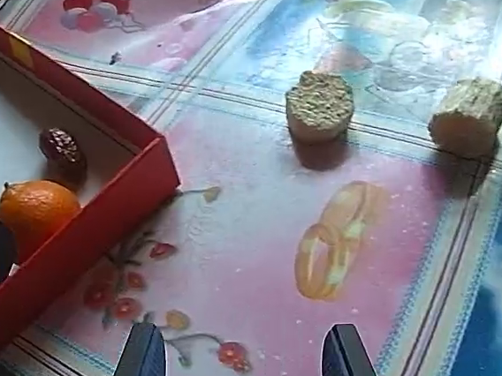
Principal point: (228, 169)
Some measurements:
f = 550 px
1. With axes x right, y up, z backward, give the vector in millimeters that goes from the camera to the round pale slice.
(36, 40, -220)
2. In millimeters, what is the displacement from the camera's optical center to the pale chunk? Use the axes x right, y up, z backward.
(89, 35, -189)
